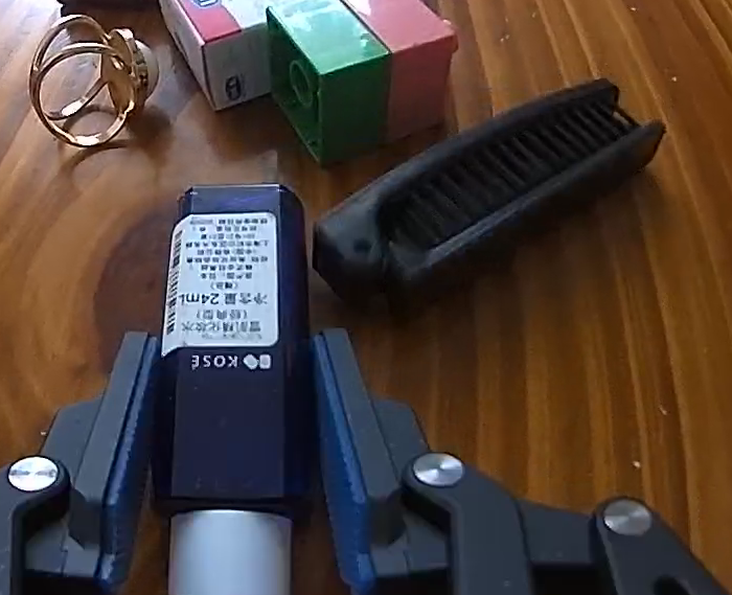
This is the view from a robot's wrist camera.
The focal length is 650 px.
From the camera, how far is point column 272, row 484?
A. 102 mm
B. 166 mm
A
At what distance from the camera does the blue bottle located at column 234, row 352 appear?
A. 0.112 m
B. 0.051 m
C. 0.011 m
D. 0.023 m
A
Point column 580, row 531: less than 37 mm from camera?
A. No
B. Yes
A
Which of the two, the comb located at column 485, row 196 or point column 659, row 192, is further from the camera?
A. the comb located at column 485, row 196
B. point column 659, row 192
B
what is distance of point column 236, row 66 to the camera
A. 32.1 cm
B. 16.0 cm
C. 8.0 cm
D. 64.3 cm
B
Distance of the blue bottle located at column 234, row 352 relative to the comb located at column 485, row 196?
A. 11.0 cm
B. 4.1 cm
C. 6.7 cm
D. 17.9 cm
C
